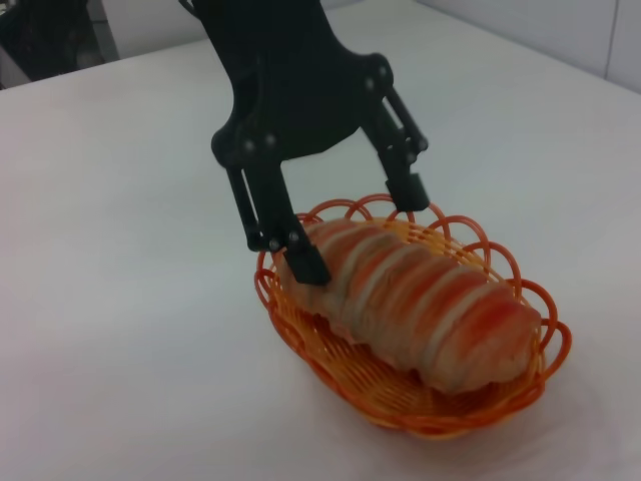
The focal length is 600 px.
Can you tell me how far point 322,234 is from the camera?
0.29m

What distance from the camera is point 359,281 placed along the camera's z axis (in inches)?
10.62

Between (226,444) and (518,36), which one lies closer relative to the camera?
(226,444)

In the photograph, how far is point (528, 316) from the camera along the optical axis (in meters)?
0.26

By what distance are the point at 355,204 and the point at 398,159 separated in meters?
0.12

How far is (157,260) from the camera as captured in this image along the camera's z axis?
42.5 centimetres

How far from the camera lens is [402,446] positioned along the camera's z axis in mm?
281

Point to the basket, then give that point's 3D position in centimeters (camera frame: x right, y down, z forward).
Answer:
(401, 392), at (3.6, 7.2, 29.3)

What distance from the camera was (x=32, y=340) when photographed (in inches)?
14.61

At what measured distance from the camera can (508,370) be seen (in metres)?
0.26

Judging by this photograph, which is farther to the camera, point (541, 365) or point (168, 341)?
point (168, 341)

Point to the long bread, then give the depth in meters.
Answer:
(421, 302), 0.259 meters

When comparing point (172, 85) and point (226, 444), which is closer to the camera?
point (226, 444)

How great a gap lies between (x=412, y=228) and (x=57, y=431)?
0.22m

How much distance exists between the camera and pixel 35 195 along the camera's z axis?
1.713 ft

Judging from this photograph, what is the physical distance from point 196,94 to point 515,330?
51.3 cm

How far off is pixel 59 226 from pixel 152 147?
13.4 centimetres

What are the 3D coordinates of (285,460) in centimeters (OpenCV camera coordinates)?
(-1.9, 10.1, 28.2)

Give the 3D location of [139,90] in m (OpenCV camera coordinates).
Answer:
(-0.215, -0.174, 0.702)
